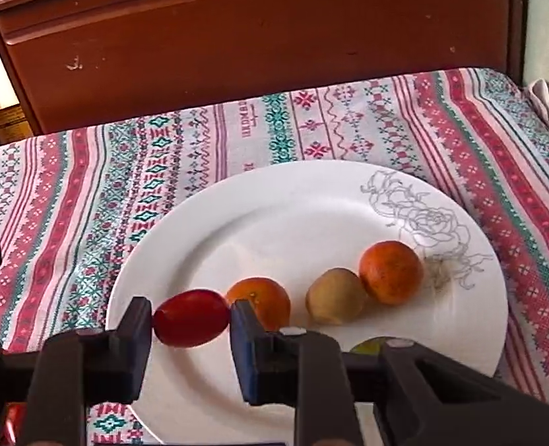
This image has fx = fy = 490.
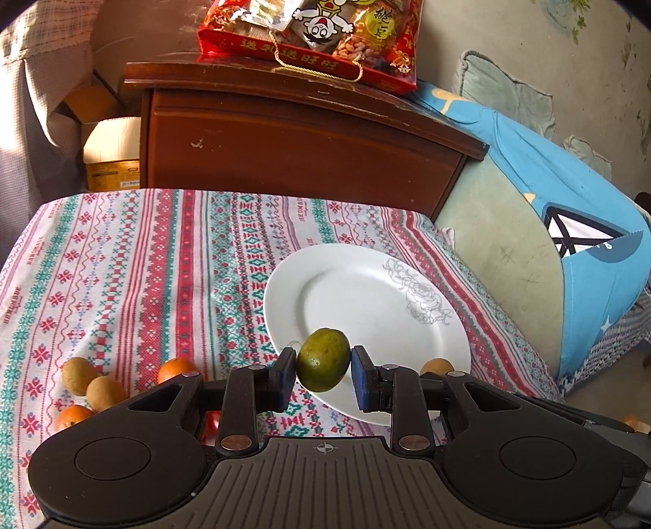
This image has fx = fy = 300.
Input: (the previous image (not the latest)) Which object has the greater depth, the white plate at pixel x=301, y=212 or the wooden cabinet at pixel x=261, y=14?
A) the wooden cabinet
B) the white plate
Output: A
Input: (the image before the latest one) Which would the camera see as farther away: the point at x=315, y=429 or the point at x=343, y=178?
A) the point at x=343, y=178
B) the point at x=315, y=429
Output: A
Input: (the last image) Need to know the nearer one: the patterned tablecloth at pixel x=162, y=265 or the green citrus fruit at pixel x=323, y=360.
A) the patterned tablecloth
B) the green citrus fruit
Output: B
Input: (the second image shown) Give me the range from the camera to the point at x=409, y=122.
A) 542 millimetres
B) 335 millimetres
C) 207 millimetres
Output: B
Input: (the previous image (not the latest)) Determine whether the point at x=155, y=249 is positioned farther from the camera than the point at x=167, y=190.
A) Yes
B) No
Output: B
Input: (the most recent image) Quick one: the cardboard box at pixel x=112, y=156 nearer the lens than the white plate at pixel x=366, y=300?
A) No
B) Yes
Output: A
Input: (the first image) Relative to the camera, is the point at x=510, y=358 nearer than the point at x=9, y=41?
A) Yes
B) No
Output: A
